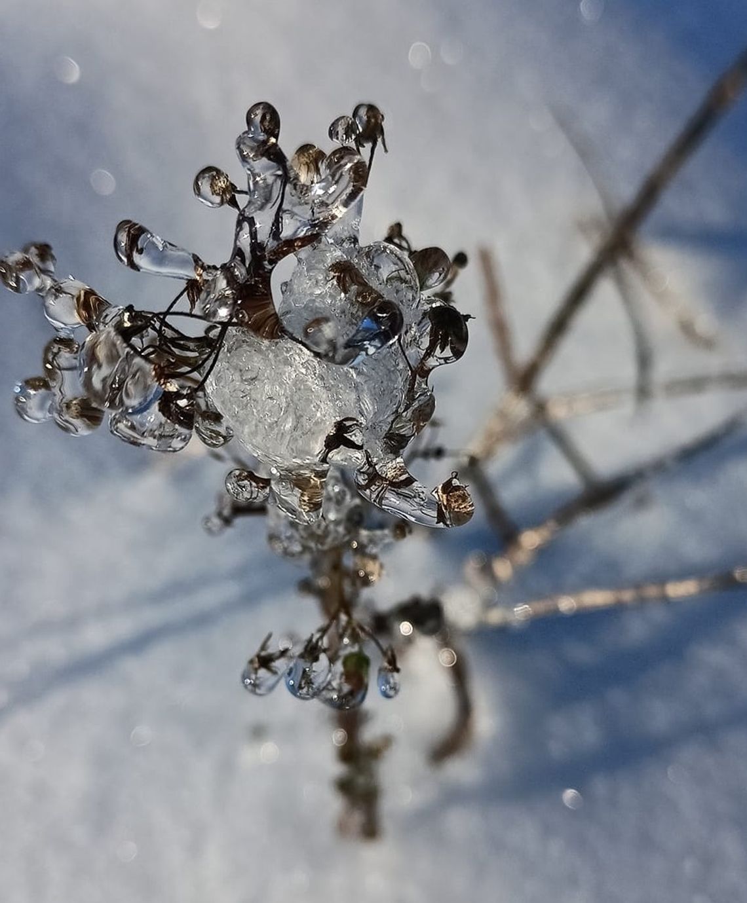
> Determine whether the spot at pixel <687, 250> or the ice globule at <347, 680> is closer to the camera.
ice globule at <347, 680>
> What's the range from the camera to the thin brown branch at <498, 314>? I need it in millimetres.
303
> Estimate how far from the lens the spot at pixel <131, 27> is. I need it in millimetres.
299
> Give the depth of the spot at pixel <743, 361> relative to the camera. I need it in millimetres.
304
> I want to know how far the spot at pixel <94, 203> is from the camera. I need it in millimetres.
291
